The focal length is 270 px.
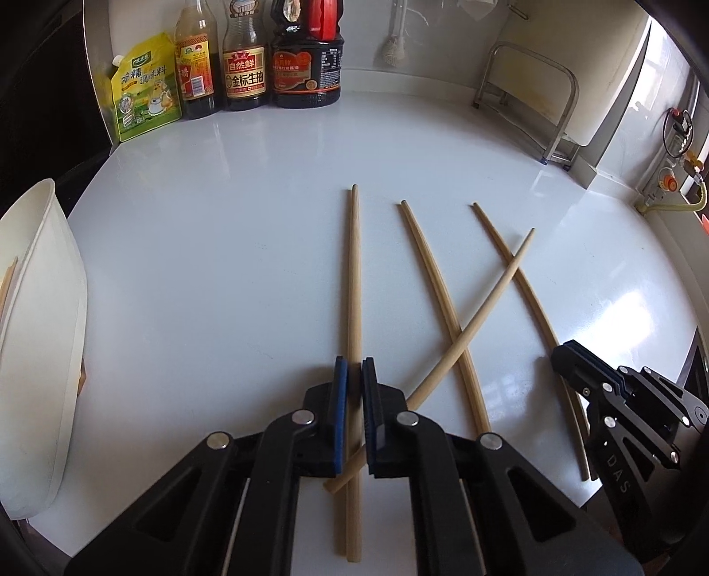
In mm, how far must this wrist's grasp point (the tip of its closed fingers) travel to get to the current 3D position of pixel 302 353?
26

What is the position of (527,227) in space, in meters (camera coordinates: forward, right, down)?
(0.208, 0.161, -0.065)

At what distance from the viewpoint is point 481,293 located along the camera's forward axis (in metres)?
0.163

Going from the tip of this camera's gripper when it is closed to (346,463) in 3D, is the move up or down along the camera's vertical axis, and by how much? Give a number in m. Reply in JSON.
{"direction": "down", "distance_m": 0.039}

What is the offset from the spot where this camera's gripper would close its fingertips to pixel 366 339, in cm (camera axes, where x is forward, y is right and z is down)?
(1.0, 0.7, -1.3)

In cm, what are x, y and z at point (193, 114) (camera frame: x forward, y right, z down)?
(28.2, -23.8, -27.2)

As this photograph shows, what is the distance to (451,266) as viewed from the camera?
0.562 ft

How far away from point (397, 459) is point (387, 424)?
0.014m

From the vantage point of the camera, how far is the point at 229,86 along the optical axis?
0.265 m

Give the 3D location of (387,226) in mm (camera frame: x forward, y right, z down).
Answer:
(185, 24, -50)

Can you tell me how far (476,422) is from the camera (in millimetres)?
119

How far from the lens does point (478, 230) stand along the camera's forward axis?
194 mm

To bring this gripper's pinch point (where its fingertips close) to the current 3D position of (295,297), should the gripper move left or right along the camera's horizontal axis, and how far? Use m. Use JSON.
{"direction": "left", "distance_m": 0.032}

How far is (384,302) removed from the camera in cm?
15.3

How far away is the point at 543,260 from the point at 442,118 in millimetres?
280

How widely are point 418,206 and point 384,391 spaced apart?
15.5cm

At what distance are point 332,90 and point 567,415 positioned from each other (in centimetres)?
43.6

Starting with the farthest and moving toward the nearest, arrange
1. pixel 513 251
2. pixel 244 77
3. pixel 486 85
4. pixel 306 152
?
pixel 486 85, pixel 244 77, pixel 306 152, pixel 513 251

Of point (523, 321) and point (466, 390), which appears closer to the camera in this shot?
point (466, 390)

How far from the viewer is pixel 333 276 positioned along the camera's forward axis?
0.522 ft

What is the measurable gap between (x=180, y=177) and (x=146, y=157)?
114 millimetres

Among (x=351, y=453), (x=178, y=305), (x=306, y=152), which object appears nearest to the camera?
(x=351, y=453)

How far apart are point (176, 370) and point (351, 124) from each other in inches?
12.12

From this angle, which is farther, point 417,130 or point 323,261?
point 417,130

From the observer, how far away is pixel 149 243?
0.532 feet

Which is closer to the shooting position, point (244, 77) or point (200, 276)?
point (200, 276)

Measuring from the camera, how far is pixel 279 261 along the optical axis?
0.161m
